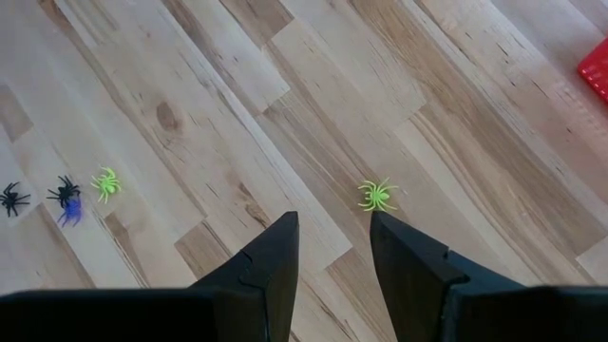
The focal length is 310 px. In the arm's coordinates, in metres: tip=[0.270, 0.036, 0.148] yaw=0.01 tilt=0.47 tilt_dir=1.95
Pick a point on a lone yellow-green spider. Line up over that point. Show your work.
Lone yellow-green spider: at (378, 194)
Going straight down, the gripper lands at: (355, 206)
Offset right in the image ≈ 0.020 m
Offset up in the image ≈ 0.011 m
Image right, in the arm's axes = (cos(yaw), sin(yaw)) = (cos(0.01), sin(0.01)) = (1.000, 0.010)
Image up, in the arm's axes = (-sin(yaw), cos(yaw)) = (-0.010, 1.000)
Move = offset right × image right + offset up × image up = 0.020 × (1.000, 0.010) + 0.011 × (-0.010, 1.000) = (0.020, 0.011) m
Goal = tip + move = (0.270, 0.036) + (0.020, 0.011) = (0.290, 0.047) m
Distance to move = √(0.020² + 0.011²) = 0.023 m
Lined up before moving (within 0.02 m)? 0.023 ≥ 0.02, so no
